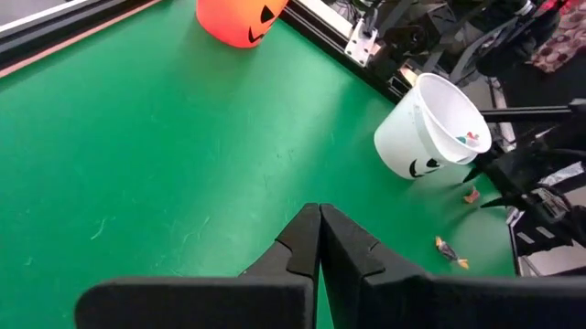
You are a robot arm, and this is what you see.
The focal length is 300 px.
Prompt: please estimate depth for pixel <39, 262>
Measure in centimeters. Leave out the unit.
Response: 22

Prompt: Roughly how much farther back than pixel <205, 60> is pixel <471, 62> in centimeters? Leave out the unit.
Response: 150

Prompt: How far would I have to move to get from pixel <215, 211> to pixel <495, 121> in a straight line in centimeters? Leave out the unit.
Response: 53

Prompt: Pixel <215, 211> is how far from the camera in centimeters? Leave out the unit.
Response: 31

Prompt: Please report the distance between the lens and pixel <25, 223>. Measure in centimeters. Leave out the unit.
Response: 23

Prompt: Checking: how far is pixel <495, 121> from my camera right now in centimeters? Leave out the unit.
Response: 54

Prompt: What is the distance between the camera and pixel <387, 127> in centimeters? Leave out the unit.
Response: 48

